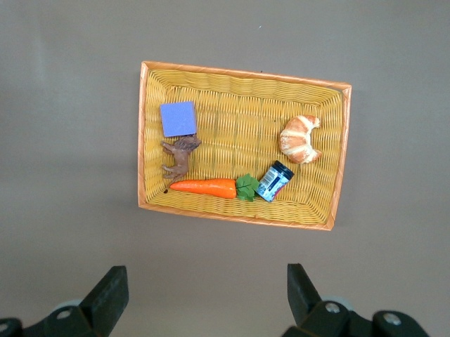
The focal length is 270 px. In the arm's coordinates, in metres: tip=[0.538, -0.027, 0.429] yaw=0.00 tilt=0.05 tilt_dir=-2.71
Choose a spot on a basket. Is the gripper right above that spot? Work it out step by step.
Basket: at (244, 108)
Going straight down, the gripper lands at: (229, 170)
Gap right in the picture: about 0.033 m
Gap up in the picture: about 0.129 m
Picture right, in the arm's axes = (cos(yaw), sin(yaw)) = (cos(0.00), sin(0.00)) = (1.000, 0.000)
Picture up, in the arm's axes = (-sin(yaw), cos(yaw)) = (0.000, 1.000)
Move = gap right * picture right + gap up * picture up = 0.033 * (1.000, 0.000) + 0.129 * (0.000, 1.000) = (0.033, 0.129) m
Goal = tip + move = (0.538, -0.027) + (0.033, 0.129) = (0.571, 0.102) m
Length of the move = sqrt(0.033^2 + 0.129^2) = 0.133 m
Lined up (within 0.02 m)? 0.133 >= 0.02, so no
